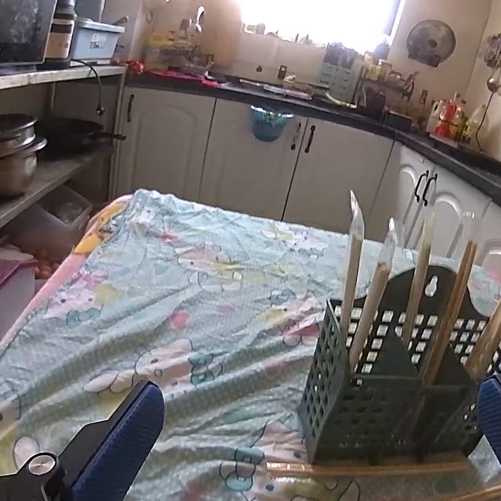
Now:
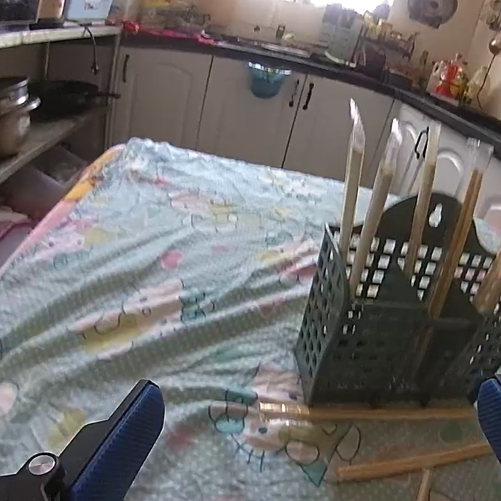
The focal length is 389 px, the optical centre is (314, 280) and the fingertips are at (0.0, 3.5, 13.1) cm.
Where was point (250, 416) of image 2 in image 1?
[258, 474]
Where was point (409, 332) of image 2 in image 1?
[404, 399]
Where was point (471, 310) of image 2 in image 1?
[463, 375]
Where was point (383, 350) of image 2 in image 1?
[381, 414]
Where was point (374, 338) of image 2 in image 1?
[372, 406]
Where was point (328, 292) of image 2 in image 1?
[330, 364]
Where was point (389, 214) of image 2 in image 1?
[388, 289]
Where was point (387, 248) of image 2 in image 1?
[385, 318]
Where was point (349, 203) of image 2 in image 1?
[350, 278]
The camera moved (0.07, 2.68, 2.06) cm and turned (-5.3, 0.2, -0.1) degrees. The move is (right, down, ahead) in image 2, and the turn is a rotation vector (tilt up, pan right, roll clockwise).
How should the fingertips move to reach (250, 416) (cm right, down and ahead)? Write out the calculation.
In image 1: (258, 474)
Lens distortion: too large to triangulate
Estimated depth ≈ 26.4 cm
Right of the camera ≈ -4.6 cm
Down from the camera ≈ 9.8 cm
Offset = (right, down, depth) - fingertips = (-4.6, 9.8, 26.4) - (0.0, 3.5, 13.1) = (-4.6, 6.3, 13.3) cm
Between the fingers? no
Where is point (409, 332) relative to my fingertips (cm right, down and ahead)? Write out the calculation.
In image 1: (404, 399)
Lens distortion: too large to triangulate
Estimated depth ≈ 26.0 cm
Right of the camera ≈ 6.5 cm
Down from the camera ≈ 3.6 cm
Offset = (right, down, depth) - fingertips = (6.5, 3.6, 26.0) - (0.0, 3.5, 13.1) = (6.5, 0.1, 12.9) cm
Between the fingers? no
